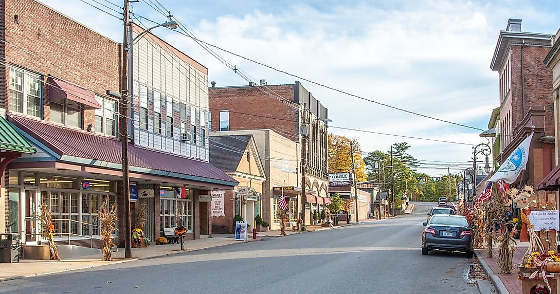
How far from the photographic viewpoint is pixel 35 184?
2145 centimetres

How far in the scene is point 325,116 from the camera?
70605 millimetres

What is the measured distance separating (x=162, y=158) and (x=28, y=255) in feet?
29.4

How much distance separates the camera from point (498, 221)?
1790 cm

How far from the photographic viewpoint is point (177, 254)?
2355 centimetres

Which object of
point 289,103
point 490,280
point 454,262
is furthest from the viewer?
point 289,103

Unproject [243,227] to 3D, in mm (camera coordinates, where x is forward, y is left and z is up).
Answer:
(32526, 1933, -4294)

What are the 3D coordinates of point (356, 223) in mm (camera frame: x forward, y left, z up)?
(65009, -8161, -8188)

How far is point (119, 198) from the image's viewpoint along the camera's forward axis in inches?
1044

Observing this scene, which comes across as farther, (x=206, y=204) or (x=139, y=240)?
(x=206, y=204)

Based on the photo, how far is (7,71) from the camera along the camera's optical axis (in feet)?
65.2

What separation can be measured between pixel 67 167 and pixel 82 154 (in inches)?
31.5

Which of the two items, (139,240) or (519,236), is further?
(519,236)

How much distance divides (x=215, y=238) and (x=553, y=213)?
2613cm

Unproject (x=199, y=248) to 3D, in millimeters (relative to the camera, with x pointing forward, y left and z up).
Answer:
(26567, 3464, -4390)

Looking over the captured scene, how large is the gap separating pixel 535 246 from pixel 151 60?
2233 centimetres

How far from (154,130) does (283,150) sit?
23060 millimetres

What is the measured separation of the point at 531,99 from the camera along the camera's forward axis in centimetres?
3882

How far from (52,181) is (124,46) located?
5542mm

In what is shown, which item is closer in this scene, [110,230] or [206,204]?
[110,230]

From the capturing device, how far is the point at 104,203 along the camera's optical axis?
22459 millimetres

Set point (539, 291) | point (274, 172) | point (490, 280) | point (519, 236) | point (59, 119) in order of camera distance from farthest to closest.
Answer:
point (274, 172) > point (519, 236) > point (59, 119) > point (490, 280) > point (539, 291)

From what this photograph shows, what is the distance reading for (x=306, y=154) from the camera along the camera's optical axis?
59040mm
